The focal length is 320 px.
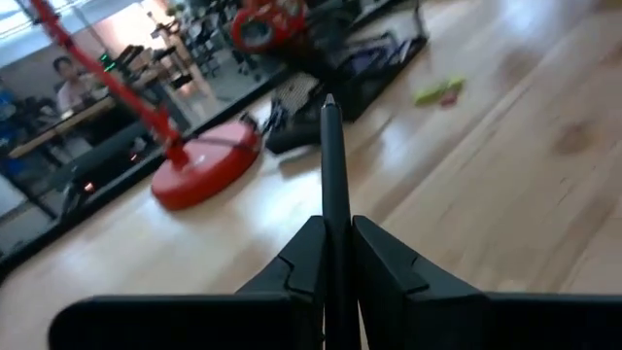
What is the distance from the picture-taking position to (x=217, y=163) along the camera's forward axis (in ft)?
1.137

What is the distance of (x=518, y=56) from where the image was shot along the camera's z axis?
0.303 metres

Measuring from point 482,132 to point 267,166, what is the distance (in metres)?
0.211

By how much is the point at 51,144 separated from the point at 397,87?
325.7cm

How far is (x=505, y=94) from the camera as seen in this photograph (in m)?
0.263

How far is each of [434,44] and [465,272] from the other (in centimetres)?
35.7

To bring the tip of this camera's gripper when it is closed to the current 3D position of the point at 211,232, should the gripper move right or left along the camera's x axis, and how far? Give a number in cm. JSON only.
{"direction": "left", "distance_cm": 10.5}

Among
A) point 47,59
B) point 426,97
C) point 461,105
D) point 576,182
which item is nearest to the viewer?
point 576,182

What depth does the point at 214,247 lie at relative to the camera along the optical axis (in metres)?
0.274

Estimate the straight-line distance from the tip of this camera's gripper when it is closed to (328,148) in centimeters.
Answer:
3.2

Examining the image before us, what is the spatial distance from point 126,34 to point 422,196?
377.8cm

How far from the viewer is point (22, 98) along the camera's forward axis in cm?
267.9

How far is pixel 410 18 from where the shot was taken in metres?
0.439

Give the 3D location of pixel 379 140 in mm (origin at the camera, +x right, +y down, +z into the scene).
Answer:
(62, -34, 293)

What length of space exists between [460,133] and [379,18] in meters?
0.524

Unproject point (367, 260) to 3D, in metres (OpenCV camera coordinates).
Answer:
(0.015, 0.022, 0.083)

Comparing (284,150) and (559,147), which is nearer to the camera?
(559,147)

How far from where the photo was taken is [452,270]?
6.48 inches

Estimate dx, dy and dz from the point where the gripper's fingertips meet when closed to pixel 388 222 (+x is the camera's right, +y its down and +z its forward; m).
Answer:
(0.040, 0.011, 0.101)

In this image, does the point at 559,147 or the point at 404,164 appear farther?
the point at 404,164

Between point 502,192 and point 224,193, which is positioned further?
point 224,193

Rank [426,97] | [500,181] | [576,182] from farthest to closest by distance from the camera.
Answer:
[426,97]
[500,181]
[576,182]

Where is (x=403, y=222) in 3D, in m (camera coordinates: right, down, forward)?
(0.059, 0.029, 0.204)

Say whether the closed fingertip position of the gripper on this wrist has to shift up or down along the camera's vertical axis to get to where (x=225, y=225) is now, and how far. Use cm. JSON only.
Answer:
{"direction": "down", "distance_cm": 2.5}

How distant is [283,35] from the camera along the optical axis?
32.9cm

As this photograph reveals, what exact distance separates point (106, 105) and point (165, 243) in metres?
3.088

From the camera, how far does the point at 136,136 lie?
2.644m
